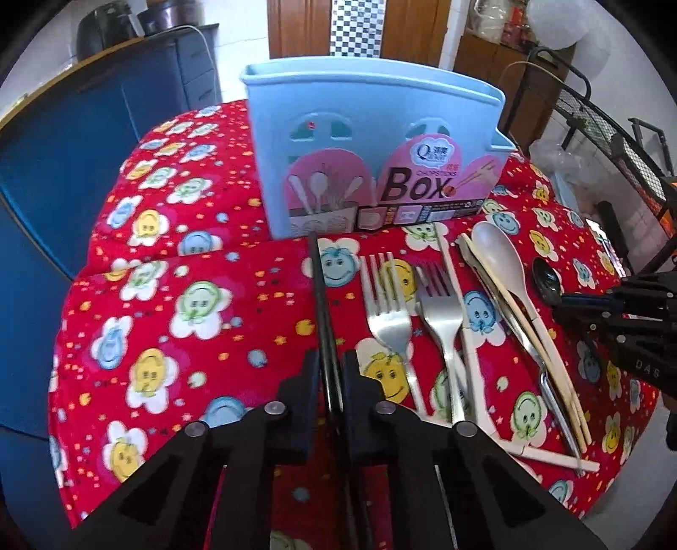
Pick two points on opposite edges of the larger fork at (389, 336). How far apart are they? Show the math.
True span ≈ 2.1 cm
Endpoints: (375, 339), (412, 332)
Apparent span = √((412 − 375)² + (339 − 332)²) = 38 px
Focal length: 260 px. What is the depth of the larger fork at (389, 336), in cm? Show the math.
Depth = focal length × true span ÷ apparent span = 260 × 2.1 ÷ 38 = 14.4 cm
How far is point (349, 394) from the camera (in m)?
0.088
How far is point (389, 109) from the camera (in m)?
0.105
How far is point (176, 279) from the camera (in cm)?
15.0
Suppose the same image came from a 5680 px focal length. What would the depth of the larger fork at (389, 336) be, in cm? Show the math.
Depth = focal length × true span ÷ apparent span = 5680 × 2.1 ÷ 38 = 313.9 cm
